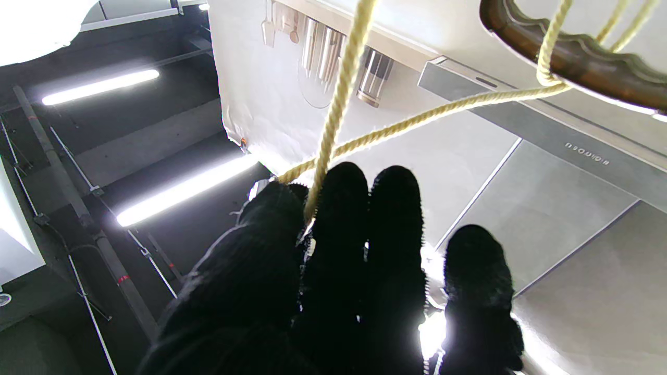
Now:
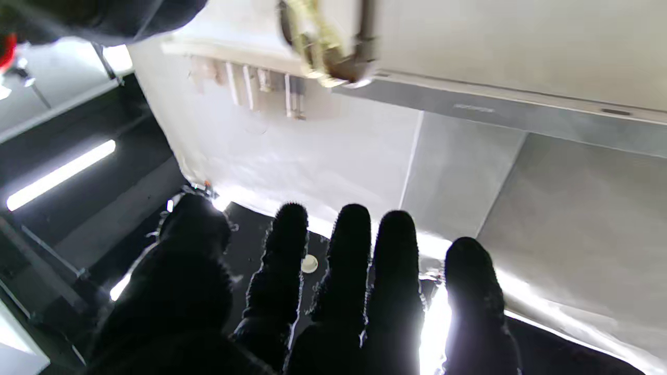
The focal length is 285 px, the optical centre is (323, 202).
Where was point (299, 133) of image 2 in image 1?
[363, 119]
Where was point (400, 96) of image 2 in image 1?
[502, 114]
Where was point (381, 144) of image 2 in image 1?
[455, 159]
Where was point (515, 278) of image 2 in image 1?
[547, 346]
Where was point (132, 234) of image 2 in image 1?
[150, 167]
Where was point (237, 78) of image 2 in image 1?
[315, 39]
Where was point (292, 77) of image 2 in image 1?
[379, 55]
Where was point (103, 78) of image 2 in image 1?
[165, 3]
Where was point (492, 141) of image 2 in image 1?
[592, 197]
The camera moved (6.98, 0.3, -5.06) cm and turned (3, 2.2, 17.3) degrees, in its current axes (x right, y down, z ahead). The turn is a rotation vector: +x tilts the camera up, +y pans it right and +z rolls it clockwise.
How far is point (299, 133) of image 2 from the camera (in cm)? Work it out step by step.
In image 1: (363, 119)
Lens distortion: small
With the camera's turn undone = (363, 119) rotated by (-3, -2.2, -17.3) degrees = (328, 129)
Parallax in x = 328 - 299 = 29 px
Pixels from centre = 328 - 323 = 5 px
Depth = (focal length · move right - pixels from centre · move ahead) / parallax = (285 · 6.98 - 5 · (-5.06)) / 29 = (1989.3 - (-25.3)) / 29 = 2014.6 / 29 = 69.5 cm
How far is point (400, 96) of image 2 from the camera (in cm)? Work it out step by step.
In image 1: (502, 114)
Lens distortion: small
With the camera's turn undone = (502, 114) rotated by (-3, -2.2, -17.3) degrees = (454, 86)
Parallax in x = 454 - 400 = 54 px
Pixels from centre = 454 - 323 = 131 px
Depth = (focal length · move right - pixels from centre · move ahead) / parallax = (285 · 6.98 - 131 · (-5.06)) / 54 = (1989.3 - (-662.86)) / 54 = 2652.16 / 54 = 49.1 cm
